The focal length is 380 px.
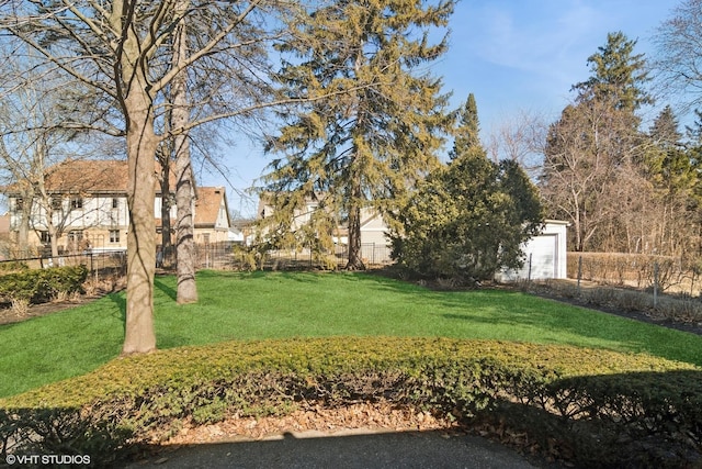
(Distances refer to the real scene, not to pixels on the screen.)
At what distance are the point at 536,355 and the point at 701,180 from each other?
27.9 meters

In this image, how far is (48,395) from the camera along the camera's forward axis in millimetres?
2896

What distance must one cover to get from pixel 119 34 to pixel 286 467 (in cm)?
503

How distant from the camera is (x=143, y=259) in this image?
183 inches

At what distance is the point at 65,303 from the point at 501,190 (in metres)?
15.0

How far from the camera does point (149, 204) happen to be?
15.5 feet

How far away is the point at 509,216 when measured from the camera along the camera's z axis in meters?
14.1

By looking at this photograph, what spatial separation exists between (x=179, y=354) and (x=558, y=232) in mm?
18658

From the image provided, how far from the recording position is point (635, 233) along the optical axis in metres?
21.3

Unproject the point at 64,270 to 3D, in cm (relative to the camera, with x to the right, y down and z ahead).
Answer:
(-895, 113, 1187)

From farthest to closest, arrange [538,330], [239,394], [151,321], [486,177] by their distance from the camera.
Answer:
[486,177] → [538,330] → [151,321] → [239,394]

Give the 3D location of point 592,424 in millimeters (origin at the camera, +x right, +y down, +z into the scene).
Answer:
(1803, 1415, 2834)

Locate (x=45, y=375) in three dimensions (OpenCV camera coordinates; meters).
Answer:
(-4.21, 1.93, 5.23)

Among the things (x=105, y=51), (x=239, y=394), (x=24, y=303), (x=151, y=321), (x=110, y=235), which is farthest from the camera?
(x=110, y=235)

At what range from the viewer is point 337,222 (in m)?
18.2

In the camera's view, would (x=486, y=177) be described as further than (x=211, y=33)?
Yes

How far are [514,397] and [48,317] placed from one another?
9.92 meters

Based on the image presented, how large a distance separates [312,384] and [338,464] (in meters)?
0.71

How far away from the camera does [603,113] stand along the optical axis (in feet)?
80.7

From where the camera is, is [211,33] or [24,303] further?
[24,303]

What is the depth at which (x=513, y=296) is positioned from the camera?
39.5ft

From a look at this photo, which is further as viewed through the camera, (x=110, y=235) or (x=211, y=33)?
(x=110, y=235)

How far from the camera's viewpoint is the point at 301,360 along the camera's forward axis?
3496 millimetres
